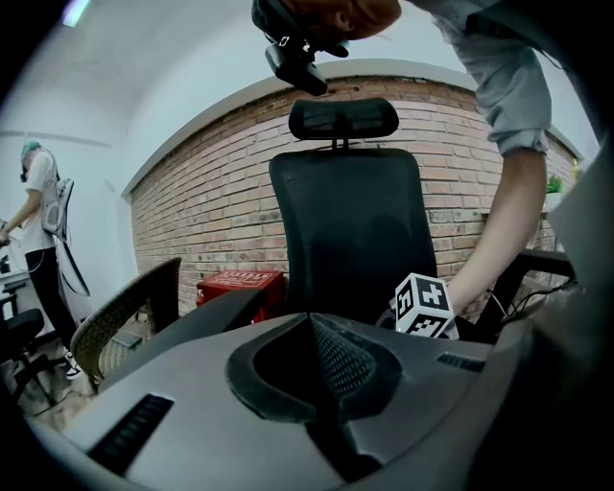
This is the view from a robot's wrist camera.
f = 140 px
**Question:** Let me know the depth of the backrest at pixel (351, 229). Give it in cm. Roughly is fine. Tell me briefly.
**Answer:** Depth: 42 cm.

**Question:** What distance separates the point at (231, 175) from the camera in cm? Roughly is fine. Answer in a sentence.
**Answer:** Its depth is about 71 cm.

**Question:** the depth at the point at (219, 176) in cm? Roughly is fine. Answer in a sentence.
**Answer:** I'd estimate 73 cm.

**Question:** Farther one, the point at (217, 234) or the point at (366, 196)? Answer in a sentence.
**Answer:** The point at (217, 234), it's more distant.

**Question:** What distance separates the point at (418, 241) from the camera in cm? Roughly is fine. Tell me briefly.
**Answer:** About 39 cm from the camera.

